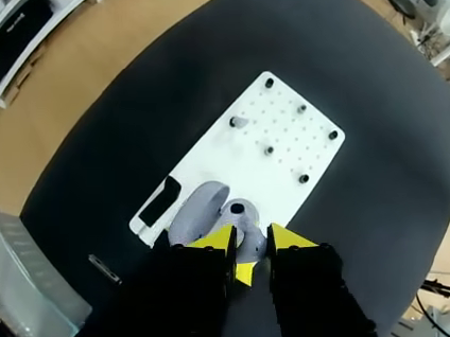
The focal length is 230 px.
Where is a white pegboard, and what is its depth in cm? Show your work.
Location: (230, 156)
Opposite edges: (196, 144), (287, 224)
Span in pixels = √((287 - 196)² + (224 - 144)²) = 121 px
Actual span ≈ 15.9 cm
Depth = focal length · actual span / span in pixels = 230 · 15.9 / 121 = 30.2 cm
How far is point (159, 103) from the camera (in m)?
0.299
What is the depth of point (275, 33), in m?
0.362
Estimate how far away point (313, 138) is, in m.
0.318
